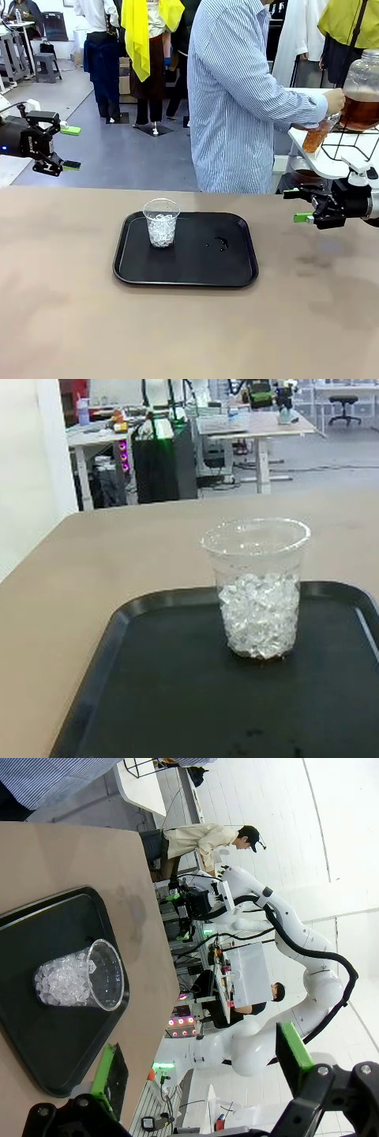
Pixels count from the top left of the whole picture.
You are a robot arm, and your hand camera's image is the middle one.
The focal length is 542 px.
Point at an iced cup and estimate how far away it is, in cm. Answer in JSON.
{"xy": [254, 584], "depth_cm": 40.9}
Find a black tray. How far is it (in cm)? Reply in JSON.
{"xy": [131, 711], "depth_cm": 40.3}
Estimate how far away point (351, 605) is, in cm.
50.8
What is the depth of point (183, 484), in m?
3.265
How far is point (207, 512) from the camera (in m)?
0.879
